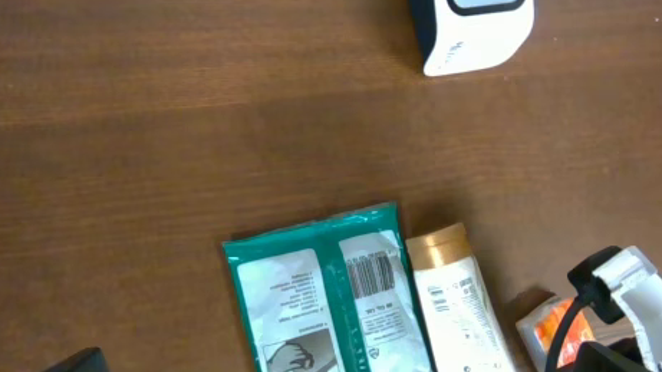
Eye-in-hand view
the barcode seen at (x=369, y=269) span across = 0.035 m.
